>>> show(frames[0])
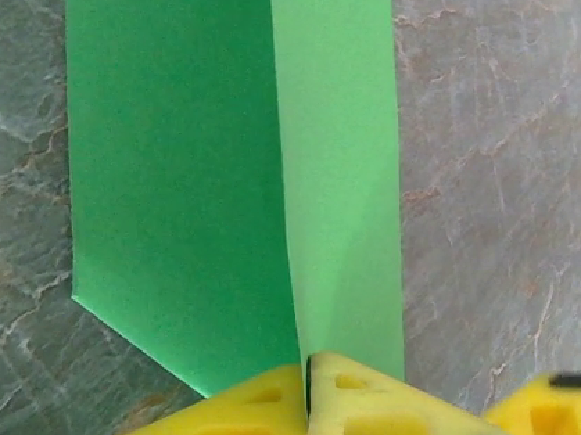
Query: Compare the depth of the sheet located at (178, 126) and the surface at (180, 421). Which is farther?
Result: The sheet located at (178, 126)
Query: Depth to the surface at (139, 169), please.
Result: ~94 millimetres
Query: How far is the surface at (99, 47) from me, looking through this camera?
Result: ~90 millimetres
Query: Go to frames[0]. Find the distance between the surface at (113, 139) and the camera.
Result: ~92 millimetres
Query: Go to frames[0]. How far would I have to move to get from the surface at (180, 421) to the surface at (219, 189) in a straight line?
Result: ~42 millimetres
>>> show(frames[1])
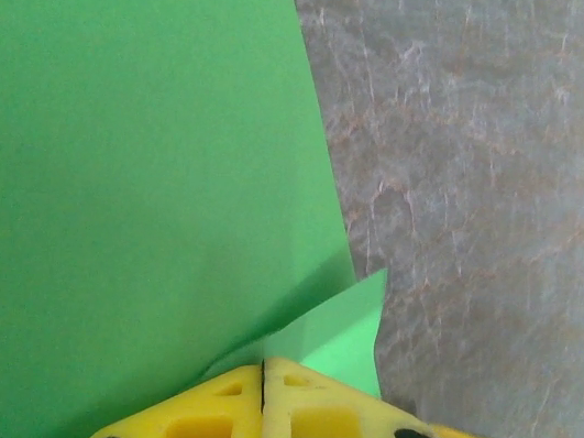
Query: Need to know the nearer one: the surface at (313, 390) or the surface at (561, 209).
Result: The surface at (313, 390)
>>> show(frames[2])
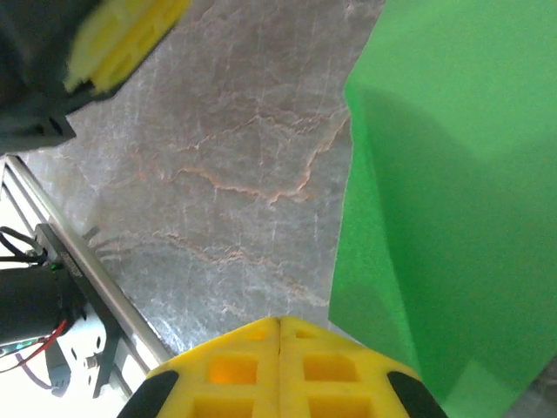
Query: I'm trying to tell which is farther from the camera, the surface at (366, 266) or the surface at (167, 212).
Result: The surface at (167, 212)
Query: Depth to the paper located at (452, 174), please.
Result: ~110 millimetres
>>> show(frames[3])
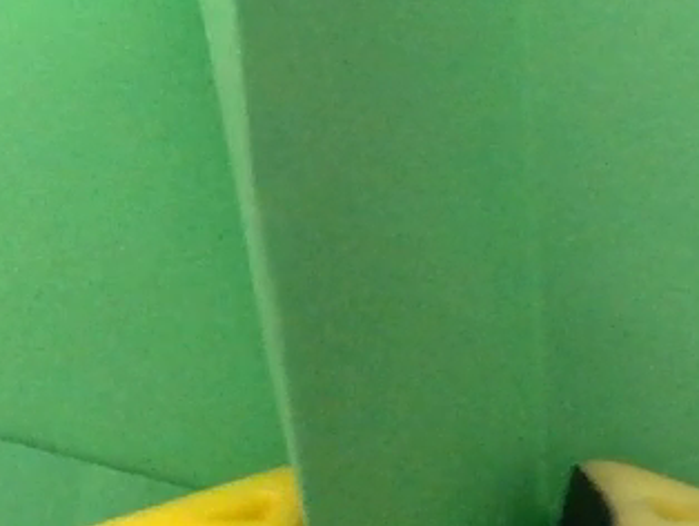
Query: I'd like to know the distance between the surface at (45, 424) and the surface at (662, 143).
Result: ~77 millimetres
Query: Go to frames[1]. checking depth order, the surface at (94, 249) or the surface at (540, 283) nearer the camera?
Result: The surface at (94, 249)
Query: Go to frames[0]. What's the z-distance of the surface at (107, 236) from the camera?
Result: ~95 millimetres
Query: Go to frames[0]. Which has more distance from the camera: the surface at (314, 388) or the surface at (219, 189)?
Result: The surface at (219, 189)
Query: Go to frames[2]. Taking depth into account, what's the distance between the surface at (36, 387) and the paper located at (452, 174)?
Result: ~465 millimetres
